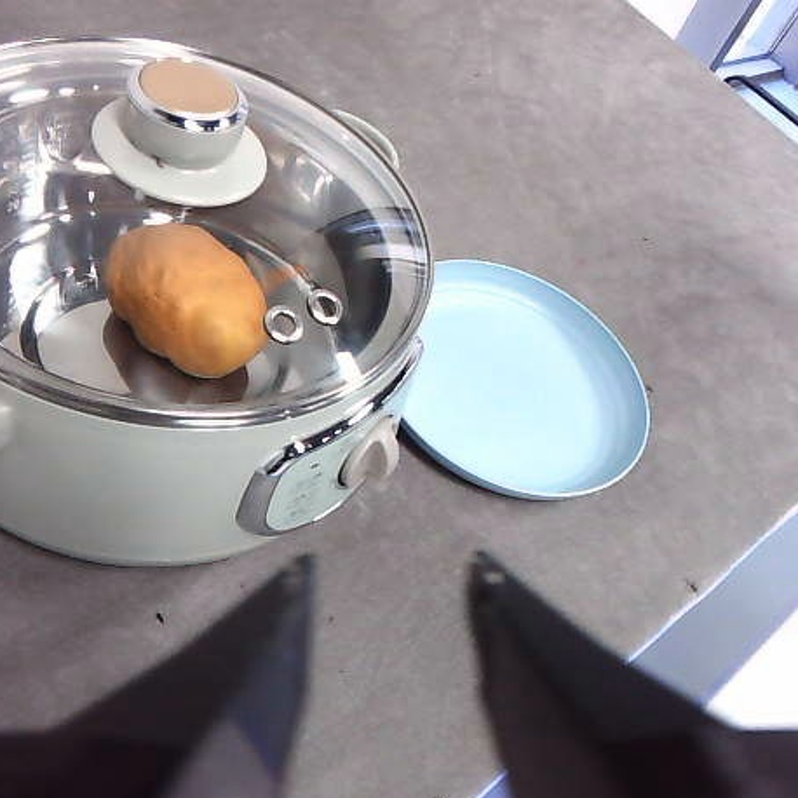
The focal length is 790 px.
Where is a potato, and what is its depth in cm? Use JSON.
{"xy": [189, 295], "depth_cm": 37.1}
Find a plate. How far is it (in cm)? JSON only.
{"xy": [528, 396], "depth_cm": 54.3}
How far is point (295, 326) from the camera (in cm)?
40.8
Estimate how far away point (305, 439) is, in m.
0.326
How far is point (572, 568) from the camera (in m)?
0.474
